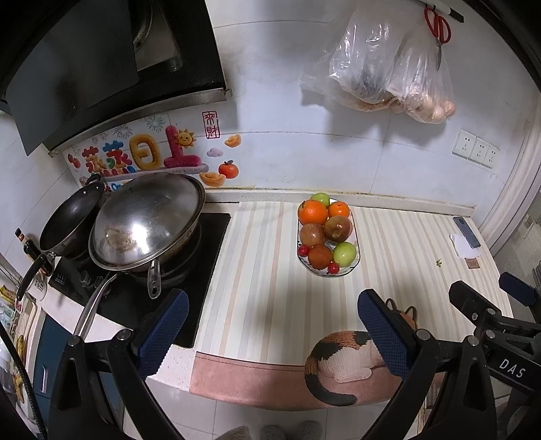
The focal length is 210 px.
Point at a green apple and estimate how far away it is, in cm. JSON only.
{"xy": [344, 253], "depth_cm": 44.8}
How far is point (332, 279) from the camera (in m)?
0.464
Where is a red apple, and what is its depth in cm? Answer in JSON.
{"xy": [230, 170], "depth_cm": 59.8}
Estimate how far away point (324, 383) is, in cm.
30.4
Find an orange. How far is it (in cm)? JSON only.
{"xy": [312, 211], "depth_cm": 51.4}
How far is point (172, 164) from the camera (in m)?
0.585
